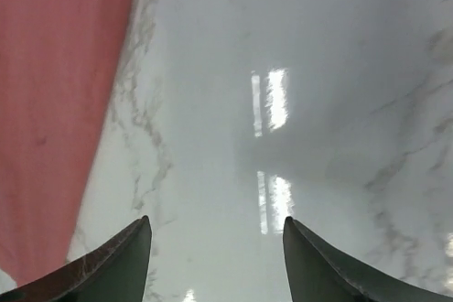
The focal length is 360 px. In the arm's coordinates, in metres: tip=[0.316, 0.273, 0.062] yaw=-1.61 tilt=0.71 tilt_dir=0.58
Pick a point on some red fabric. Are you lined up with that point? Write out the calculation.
Red fabric: pixel (27, 30)
Where the gripper would land, going straight down: (257, 192)
Offset right in the picture ≈ -0.156 m
Offset up in the picture ≈ 0.087 m
Picture right, in the arm's axes = (cos(yaw), sin(yaw)) = (cos(-1.61), sin(-1.61)) = (-0.039, -0.999)
Picture up, in the arm's axes = (-sin(yaw), cos(yaw)) = (0.999, -0.039)
Move = offset right × picture right + offset up × picture up = -0.156 × (-0.039, -0.999) + 0.087 × (0.999, -0.039) = (0.093, 0.152) m
New position = tip + move = (0.316, 0.273) + (0.093, 0.152) = (0.409, 0.425) m
Distance to move = √(0.093² + 0.152²) = 0.178 m
Lined up (within 0.02 m)? 0.178 ≥ 0.02, so no
